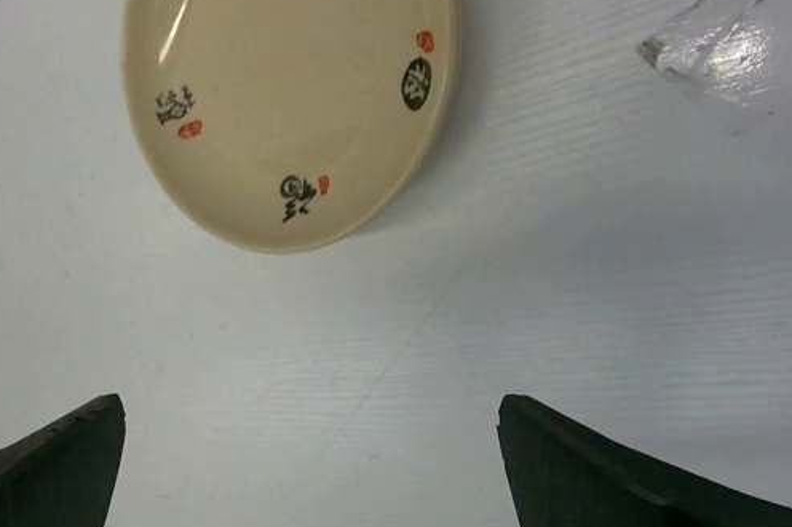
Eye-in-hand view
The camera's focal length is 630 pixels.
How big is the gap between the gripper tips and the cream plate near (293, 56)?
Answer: 6.6 in
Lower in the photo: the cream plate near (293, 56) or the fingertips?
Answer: the fingertips
